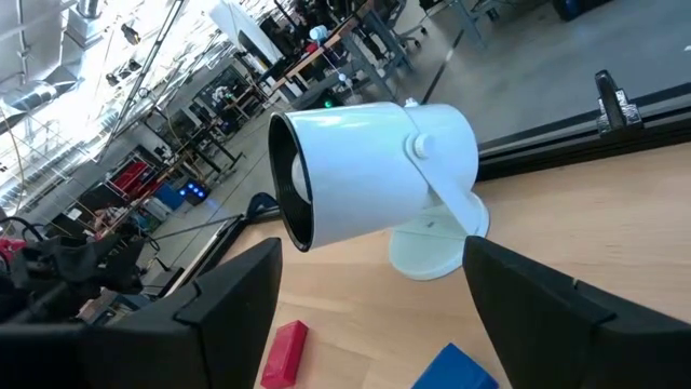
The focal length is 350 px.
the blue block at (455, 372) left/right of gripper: right
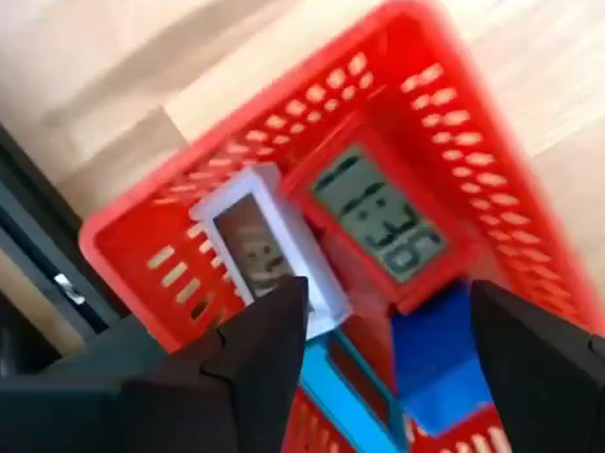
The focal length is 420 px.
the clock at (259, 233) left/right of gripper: left
